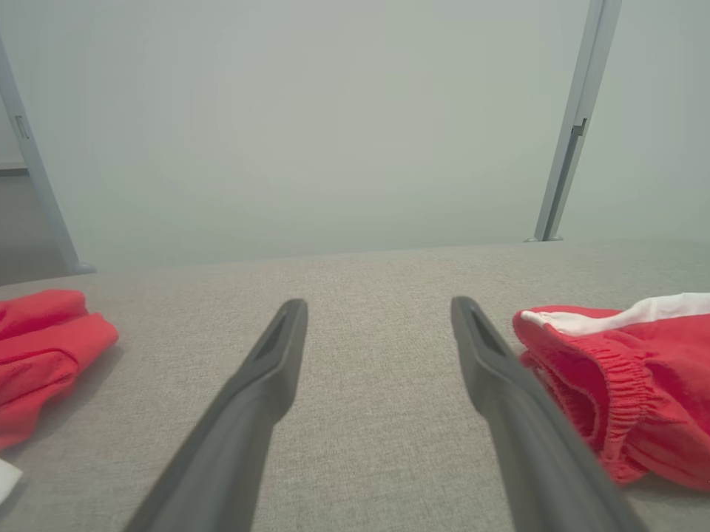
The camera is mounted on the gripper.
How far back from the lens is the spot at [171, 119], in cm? 62.6 centimetres.
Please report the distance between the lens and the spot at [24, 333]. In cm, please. 25.2 centimetres.
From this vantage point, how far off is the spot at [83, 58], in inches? 22.5 inches.
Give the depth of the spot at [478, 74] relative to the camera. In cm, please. 65.5 centimetres.
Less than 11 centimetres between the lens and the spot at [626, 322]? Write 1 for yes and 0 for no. 0
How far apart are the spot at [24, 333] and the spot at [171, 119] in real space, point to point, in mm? 477 millimetres.
